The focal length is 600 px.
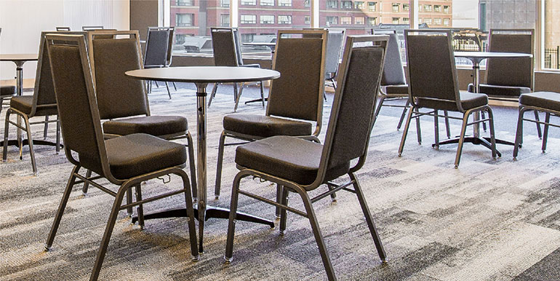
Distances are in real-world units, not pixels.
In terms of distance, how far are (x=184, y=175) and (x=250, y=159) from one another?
26cm

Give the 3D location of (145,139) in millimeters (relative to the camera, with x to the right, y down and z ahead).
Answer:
(-555, -4, 2479)

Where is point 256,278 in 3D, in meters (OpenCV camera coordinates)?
(-0.09, 0.50, 2.18)

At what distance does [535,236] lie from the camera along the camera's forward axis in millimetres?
2623

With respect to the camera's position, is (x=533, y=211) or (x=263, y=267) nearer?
(x=263, y=267)

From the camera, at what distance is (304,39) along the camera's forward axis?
3189 millimetres

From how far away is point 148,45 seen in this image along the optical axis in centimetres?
779

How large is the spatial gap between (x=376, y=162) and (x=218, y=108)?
306 centimetres

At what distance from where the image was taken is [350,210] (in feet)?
9.90

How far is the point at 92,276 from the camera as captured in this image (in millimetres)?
2072

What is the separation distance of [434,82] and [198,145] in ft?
6.37

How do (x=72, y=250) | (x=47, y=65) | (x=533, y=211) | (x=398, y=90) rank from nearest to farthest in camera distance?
(x=72, y=250), (x=533, y=211), (x=47, y=65), (x=398, y=90)

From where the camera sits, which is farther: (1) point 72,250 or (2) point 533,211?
(2) point 533,211

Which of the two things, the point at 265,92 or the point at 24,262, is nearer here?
the point at 24,262

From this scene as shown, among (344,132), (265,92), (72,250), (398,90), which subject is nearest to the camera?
(344,132)

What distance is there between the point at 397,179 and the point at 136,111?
62.3 inches

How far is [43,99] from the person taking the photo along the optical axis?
3699 millimetres

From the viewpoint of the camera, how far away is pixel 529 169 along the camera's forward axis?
3.86 meters

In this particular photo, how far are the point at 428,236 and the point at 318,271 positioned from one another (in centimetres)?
63

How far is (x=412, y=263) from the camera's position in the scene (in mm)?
2336

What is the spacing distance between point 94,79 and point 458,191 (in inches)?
81.9

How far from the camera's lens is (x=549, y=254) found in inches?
95.3

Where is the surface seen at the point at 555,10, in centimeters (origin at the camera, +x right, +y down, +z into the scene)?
(311, -146, 680)
